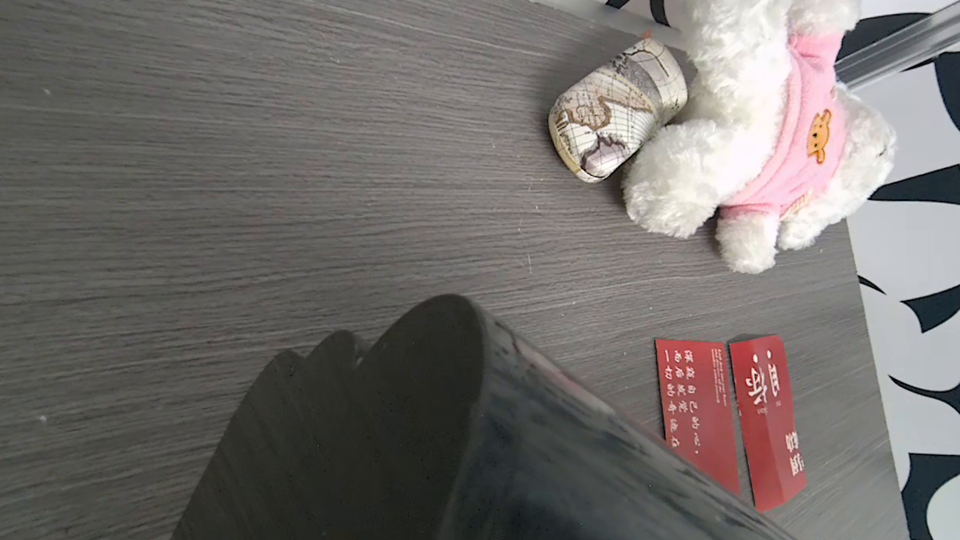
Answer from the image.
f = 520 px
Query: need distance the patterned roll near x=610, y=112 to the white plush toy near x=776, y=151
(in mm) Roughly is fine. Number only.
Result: 155
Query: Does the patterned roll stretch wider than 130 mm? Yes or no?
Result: no
